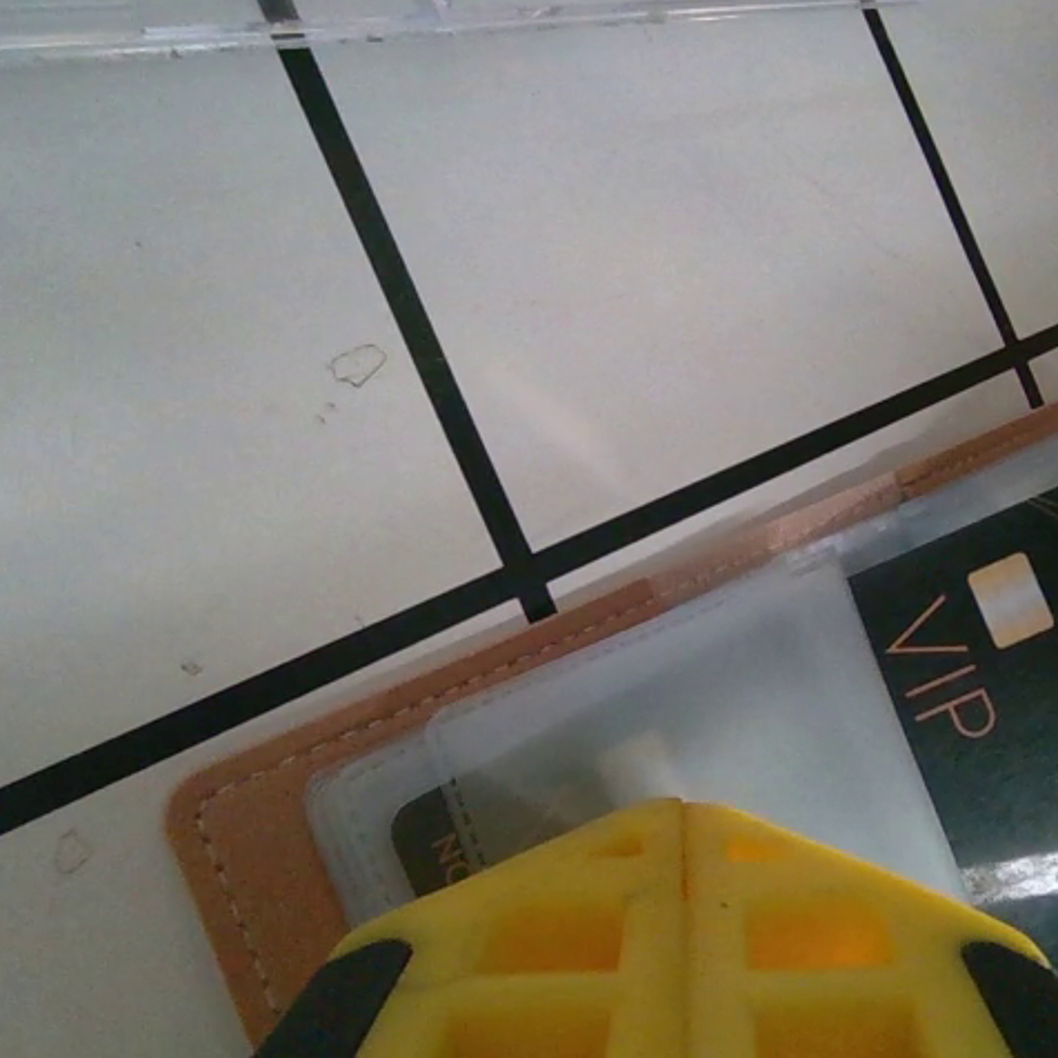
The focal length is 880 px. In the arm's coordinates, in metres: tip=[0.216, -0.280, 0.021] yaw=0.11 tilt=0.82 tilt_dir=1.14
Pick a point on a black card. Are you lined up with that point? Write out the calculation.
Black card: pixel (1043, 636)
Where the gripper would land, going straight down: (616, 835)
Error right in the image ≈ 0.048 m
Error up in the image ≈ 0.024 m
Image right, in the arm's axes = (cos(yaw), sin(yaw)) = (cos(0.11), sin(0.11)) = (0.994, 0.110)
Image up, in the arm's axes = (-sin(yaw), cos(yaw)) = (-0.110, 0.994)
Move = error right * image right + error up * image up = 0.048 * (0.994, 0.110) + 0.024 * (-0.110, 0.994) = (0.045, 0.029) m
New position = tip + move = (0.216, -0.280) + (0.045, 0.029) = (0.261, -0.251) m
Distance to move = sqrt(0.045^2 + 0.029^2) = 0.054 m
Lined up (within 0.02 m)? 0.054 >= 0.02, so no
